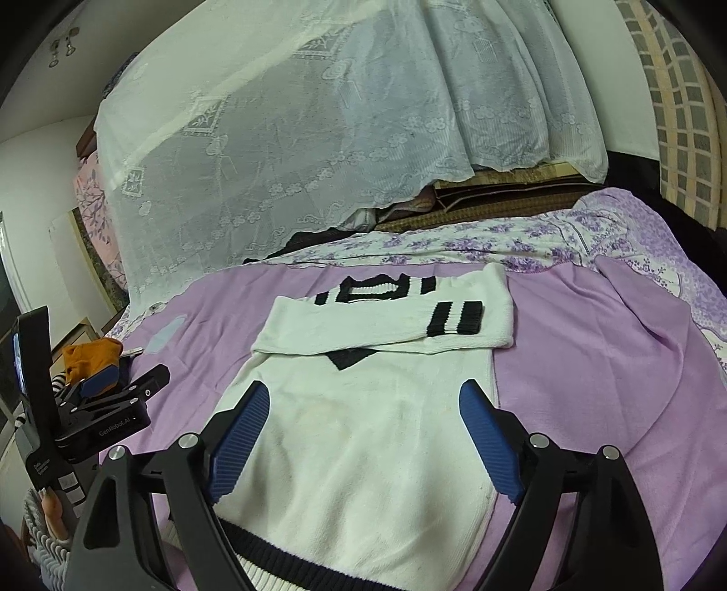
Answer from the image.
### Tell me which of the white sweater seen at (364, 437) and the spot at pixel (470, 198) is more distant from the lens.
spot at pixel (470, 198)

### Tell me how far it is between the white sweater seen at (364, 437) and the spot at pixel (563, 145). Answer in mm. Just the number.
851

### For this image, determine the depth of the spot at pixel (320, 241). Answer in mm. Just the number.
862

